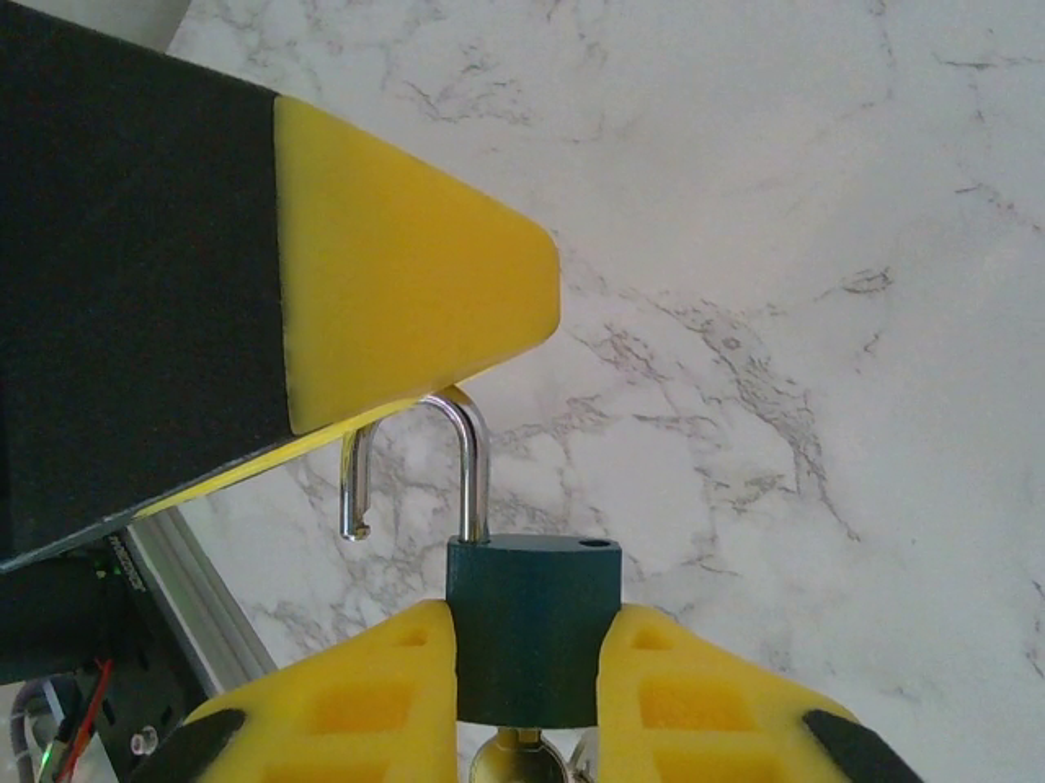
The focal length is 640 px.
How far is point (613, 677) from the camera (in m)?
0.071
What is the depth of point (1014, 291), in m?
0.179
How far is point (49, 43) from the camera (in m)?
0.063
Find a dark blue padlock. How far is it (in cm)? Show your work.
Pixel: (534, 599)
Opposite edges: (448, 564), (618, 546)
Size in the image = √((618 - 448)² + (564 - 546)²) = 171 px
Real size ≈ 2.4 cm
Depth = focal length · real size / size in the image = 640 · 2.4 / 171 = 9.0 cm
